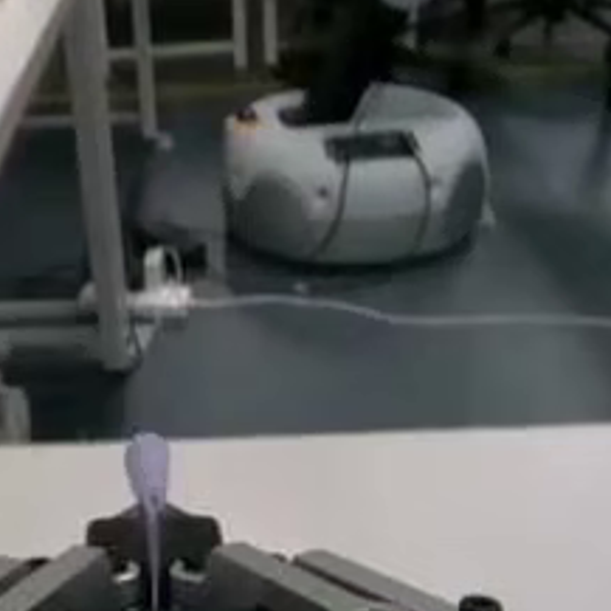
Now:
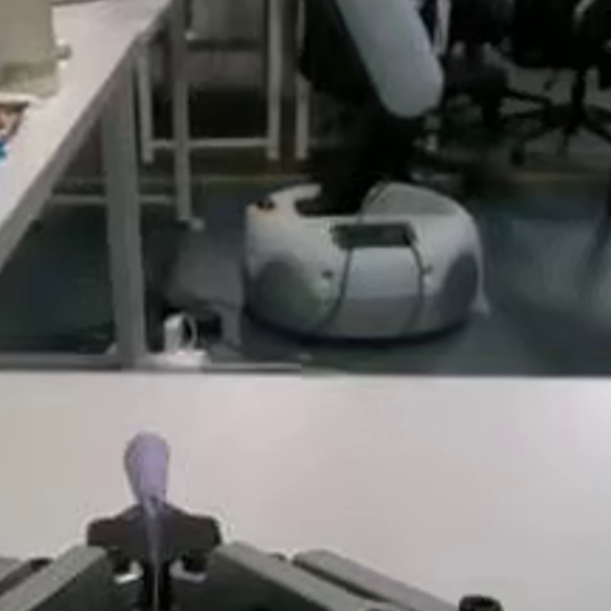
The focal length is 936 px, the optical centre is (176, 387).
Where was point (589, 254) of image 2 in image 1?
[592, 154]
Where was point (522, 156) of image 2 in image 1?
[507, 49]
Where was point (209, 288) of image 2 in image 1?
[188, 214]
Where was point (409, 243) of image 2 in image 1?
[412, 153]
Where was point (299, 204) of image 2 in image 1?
[283, 113]
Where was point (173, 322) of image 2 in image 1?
[153, 257]
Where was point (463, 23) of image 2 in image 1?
out of view
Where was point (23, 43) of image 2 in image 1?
out of view
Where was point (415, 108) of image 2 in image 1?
out of view
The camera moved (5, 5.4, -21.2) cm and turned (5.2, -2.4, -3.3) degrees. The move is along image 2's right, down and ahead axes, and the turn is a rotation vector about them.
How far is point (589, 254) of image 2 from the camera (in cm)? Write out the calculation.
Same point in image 1: (592, 154)
Lens distortion: small
With the camera's turn undone = (592, 154) rotated by (-5.2, 2.4, 3.3) degrees = (643, 264)
Shift in x = 643 - 589 = 54 px
Pixels from centre = 643 - 176 = 467 px
Depth = (focal length * move right - pixels from centre * move ahead) / shift = (936 * 5 - 467 * (-21.2)) / 54 = (4680 - (-9900.4)) / 54 = 14580.4 / 54 = 270.0 cm
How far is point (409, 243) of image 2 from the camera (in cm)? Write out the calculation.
Same point in image 1: (412, 153)
Lens distortion: small
With the camera's turn undone = (412, 153) rotated by (-5.2, 2.4, 3.3) degrees = (460, 254)
Shift in x = 460 - 409 = 51 px
Pixels from centre = 460 - 176 = 284 px
Depth = (focal length * move right - pixels from centre * move ahead) / shift = (936 * 5 - 284 * (-21.2)) / 51 = (4680 - (-6020.8)) / 51 = 10700.8 / 51 = 209.8 cm
